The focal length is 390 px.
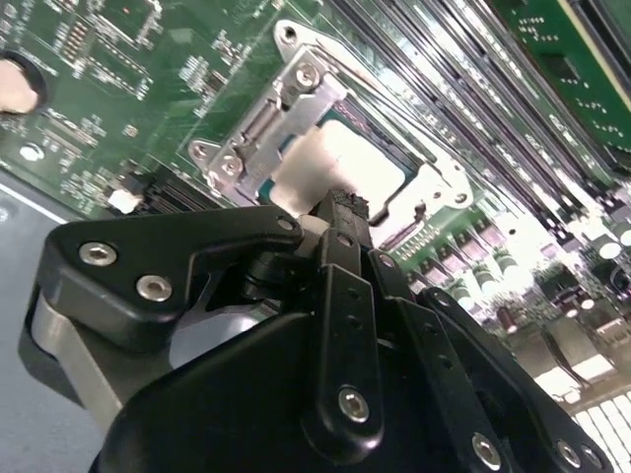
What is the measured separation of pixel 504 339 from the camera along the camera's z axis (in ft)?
0.70

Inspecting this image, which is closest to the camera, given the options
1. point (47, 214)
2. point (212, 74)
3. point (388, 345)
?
point (388, 345)

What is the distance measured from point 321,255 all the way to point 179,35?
0.09 m

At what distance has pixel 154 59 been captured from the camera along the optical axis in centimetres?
13.8

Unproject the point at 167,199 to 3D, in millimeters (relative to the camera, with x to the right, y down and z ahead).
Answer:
(-62, -15, 165)

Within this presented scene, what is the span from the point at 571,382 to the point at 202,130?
0.21 m

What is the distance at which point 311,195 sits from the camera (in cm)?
16.0

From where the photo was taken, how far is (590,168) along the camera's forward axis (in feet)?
0.50

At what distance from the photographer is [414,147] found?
0.15 m

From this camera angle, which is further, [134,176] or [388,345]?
[134,176]

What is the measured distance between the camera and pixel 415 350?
3.28 inches

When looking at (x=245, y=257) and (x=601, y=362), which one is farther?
(x=601, y=362)

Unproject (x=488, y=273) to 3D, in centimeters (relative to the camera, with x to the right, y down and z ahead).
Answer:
(8.4, 1.9, 18.7)

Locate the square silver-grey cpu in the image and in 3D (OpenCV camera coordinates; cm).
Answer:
(360, 162), at (1.8, -2.8, 15.0)

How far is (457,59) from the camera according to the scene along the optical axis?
13.3 centimetres

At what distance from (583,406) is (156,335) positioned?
0.21m

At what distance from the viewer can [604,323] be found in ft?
0.61

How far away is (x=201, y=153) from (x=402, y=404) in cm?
12.3
